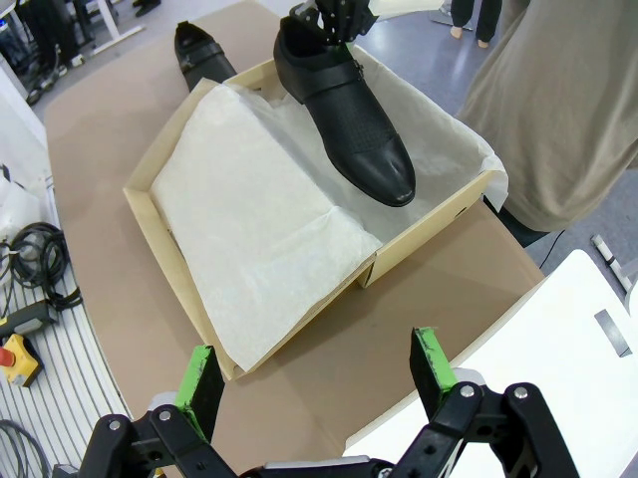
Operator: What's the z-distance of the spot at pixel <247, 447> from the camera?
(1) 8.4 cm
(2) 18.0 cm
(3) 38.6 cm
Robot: 3
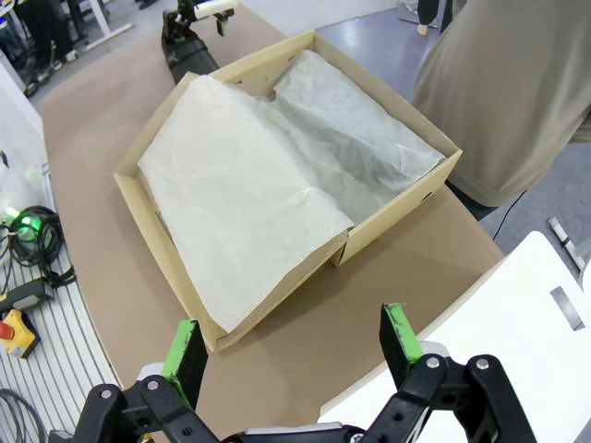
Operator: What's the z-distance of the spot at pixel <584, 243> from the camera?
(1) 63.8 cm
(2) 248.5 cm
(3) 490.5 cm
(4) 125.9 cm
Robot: 4
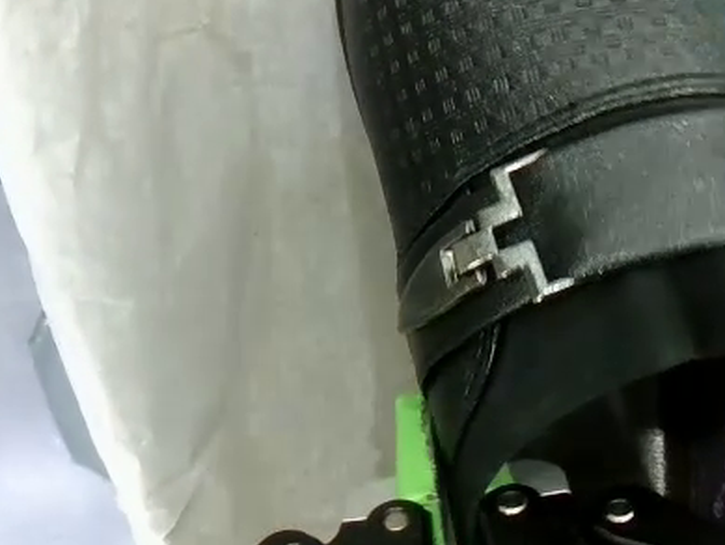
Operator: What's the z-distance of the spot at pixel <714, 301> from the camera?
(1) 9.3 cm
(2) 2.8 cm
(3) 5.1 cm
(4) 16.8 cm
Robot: 1
